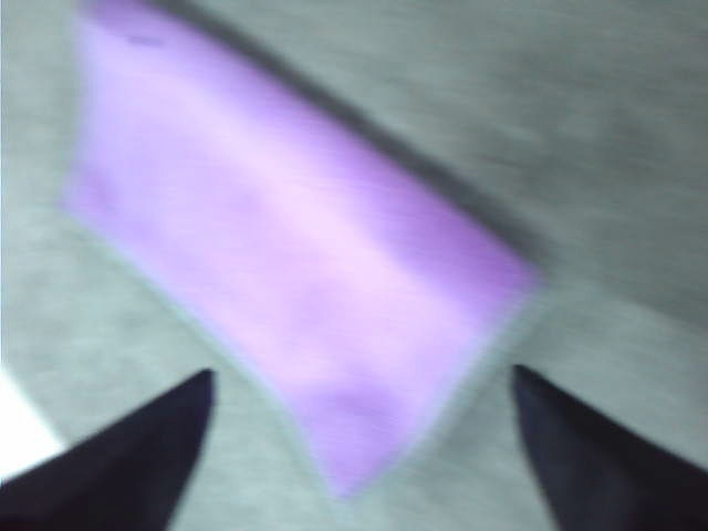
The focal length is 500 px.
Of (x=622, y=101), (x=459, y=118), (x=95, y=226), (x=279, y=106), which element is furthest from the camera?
(x=95, y=226)

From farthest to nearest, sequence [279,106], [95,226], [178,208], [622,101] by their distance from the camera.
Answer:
[95,226]
[178,208]
[279,106]
[622,101]

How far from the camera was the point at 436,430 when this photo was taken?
0.196 meters

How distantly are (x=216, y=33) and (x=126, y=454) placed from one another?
0.609 ft

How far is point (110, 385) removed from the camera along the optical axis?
299 millimetres

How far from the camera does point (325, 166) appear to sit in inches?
7.28

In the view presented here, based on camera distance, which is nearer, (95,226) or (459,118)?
(459,118)

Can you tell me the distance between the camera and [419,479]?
20.3cm

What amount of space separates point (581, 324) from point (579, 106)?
0.068m

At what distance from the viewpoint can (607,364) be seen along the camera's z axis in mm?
160

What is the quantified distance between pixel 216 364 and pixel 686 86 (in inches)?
8.68

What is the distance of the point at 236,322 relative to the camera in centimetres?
22.8

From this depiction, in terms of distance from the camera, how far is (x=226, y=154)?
0.209 metres

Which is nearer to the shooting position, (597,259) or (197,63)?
(597,259)

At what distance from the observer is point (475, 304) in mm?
158

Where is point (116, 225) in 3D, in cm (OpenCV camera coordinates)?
(-12.7, -2.0, 25.8)

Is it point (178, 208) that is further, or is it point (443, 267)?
point (178, 208)

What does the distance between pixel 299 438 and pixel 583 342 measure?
4.72 inches

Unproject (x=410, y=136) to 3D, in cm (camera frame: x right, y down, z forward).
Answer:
(1.7, -4.6, 18.0)

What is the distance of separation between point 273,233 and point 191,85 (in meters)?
0.069

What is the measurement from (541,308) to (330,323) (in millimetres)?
81

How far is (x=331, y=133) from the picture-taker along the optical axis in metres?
0.189

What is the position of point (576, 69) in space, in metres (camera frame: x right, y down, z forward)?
(0.063, -0.058, 0.149)
